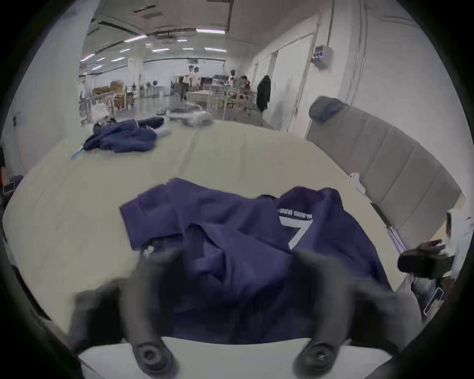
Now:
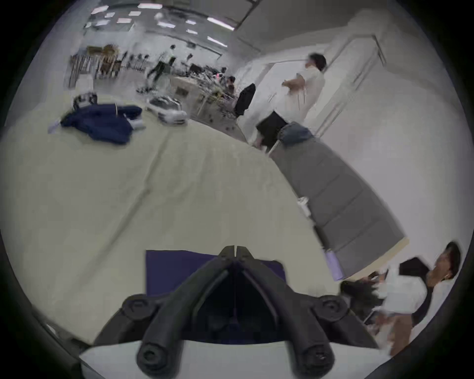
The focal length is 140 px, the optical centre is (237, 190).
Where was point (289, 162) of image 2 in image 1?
[329, 139]
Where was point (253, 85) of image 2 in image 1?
[267, 77]
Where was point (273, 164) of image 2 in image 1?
[312, 145]
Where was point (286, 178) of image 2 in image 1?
[329, 156]
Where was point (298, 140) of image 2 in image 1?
[331, 113]
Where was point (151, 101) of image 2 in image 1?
[171, 111]
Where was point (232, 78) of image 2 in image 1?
[245, 77]
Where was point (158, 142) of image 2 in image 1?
[186, 142]
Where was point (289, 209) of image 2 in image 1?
[343, 186]
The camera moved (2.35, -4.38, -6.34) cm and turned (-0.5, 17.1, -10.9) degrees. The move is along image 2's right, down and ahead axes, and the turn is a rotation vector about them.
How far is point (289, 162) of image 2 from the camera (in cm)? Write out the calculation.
Same point in image 1: (329, 139)
Lens distortion: too large to triangulate
Depth by eye ≈ 100.4 cm
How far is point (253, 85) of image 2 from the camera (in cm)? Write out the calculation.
Same point in image 1: (267, 77)
Lens distortion: too large to triangulate
Depth by eye ≈ 245.9 cm
